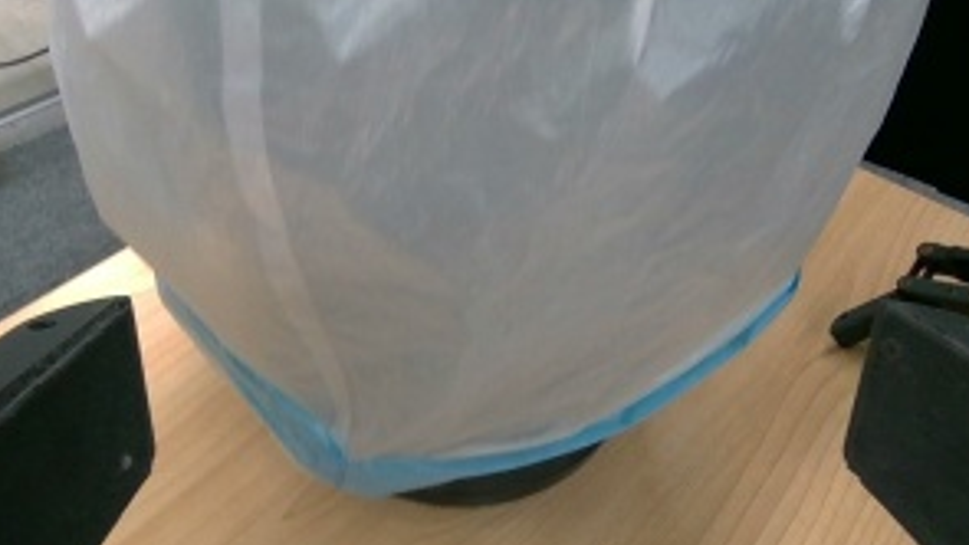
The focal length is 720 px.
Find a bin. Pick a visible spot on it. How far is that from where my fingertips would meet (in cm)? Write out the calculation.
Where the fingertips would meet: pixel (516, 344), depth ≈ 11.2 cm
Bin: pixel (481, 185), depth ≈ 13.9 cm
Forward = object depth - fingertip depth = 13.9 - 11.2 = 2.7 cm
Right of the fingertips ≈ -0.4 cm
Down from the fingertips ≈ -3.1 cm
Distance = sqrt(forward^2 + right^2 + down^2) = sqrt(2.7^2 + (-0.4)^2 + (-3.1)^2) = 4.1 cm
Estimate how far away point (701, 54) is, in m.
0.130
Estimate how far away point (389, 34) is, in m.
0.127
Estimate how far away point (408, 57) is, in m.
0.128
